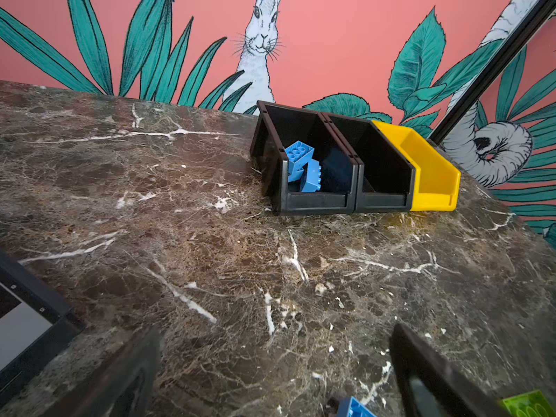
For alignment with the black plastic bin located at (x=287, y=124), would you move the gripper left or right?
right
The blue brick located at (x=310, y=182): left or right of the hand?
right
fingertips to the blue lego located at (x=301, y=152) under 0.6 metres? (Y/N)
Y.
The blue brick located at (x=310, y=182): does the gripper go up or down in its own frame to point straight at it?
down
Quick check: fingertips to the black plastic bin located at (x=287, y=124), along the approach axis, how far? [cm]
36.3
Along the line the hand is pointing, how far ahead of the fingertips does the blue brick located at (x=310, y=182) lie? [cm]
26.5
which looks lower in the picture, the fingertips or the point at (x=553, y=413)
The point at (x=553, y=413).
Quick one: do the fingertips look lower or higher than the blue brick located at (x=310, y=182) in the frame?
Lower.
